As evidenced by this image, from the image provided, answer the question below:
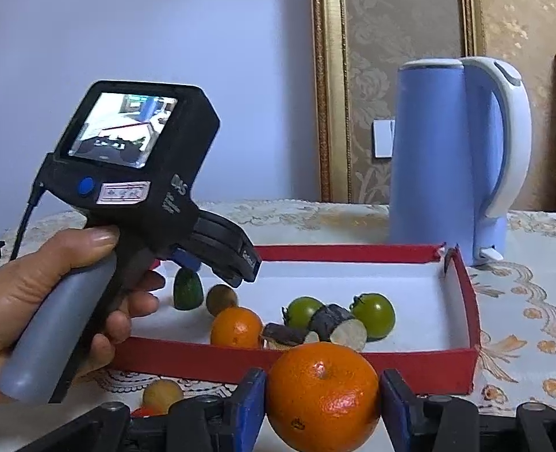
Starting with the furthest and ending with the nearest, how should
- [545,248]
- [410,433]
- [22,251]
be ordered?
[22,251] > [545,248] > [410,433]

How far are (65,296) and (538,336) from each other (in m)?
0.33

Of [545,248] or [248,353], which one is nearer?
[248,353]

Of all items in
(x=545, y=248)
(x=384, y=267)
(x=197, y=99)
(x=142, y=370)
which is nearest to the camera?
(x=197, y=99)

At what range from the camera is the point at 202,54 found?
1066 millimetres

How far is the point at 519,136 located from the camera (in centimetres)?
35.8

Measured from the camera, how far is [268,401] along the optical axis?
124mm

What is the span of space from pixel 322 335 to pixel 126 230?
0.480ft

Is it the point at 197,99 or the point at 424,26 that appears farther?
the point at 424,26

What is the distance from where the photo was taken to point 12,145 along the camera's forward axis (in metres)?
1.18

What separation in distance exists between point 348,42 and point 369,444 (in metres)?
0.92

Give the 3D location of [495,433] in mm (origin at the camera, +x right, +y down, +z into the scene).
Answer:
(47, 44, 77)

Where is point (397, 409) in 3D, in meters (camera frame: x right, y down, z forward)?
(0.030, 0.046, 0.098)

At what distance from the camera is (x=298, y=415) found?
0.12 meters

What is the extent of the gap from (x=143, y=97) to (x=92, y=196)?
6.2 cm

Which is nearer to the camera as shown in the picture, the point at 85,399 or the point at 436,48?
the point at 85,399

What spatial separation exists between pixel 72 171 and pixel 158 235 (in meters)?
0.06

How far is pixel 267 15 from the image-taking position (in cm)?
102.1

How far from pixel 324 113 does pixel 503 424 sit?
94.3 cm

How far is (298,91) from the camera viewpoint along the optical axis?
1.06 meters

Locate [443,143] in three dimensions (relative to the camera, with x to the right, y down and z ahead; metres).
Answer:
(0.173, -0.091, 0.427)

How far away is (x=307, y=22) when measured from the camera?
1012mm

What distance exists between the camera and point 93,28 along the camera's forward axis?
3.516 feet
